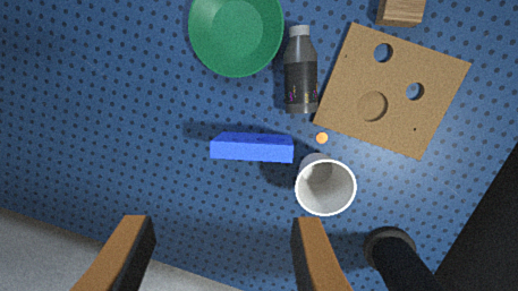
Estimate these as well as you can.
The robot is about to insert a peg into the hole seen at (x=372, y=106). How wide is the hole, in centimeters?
4.9
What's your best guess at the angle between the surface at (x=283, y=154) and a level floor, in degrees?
0
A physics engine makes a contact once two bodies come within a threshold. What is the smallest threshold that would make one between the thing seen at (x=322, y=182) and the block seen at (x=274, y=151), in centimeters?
1.8
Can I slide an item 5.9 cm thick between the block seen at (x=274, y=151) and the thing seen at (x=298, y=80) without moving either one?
no
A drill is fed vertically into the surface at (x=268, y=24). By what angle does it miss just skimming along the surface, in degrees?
60
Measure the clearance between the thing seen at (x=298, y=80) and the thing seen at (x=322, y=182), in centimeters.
6.8
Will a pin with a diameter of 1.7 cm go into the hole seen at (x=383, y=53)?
yes
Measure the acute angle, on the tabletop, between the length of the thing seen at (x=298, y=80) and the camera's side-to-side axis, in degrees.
86
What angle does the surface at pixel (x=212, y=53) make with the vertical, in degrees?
57
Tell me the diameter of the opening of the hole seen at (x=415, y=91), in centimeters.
2.8
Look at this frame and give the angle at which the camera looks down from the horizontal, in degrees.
78
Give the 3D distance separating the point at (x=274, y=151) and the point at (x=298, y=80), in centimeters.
11.1
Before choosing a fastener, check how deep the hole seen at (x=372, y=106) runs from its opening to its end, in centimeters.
0.9
